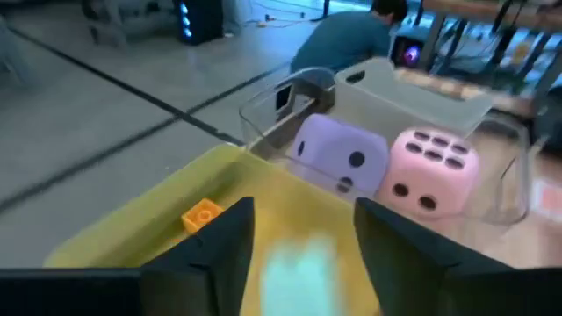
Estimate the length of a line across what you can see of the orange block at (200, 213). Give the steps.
Actual size ≈ 3.6 cm
Edge pixels: (184, 226), (214, 203)
Apparent size = √((214 - 184)² + (226 - 203)²) = 38 px
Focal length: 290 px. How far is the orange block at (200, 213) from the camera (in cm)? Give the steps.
Depth = focal length · actual size / apparent size = 290 · 3.6 / 38 = 27.5 cm
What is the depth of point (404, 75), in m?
0.652
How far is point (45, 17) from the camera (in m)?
3.639
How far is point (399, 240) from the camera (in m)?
0.073
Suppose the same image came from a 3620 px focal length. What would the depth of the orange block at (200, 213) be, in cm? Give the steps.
Depth = focal length · actual size / apparent size = 3620 · 3.6 / 38 = 342.9 cm
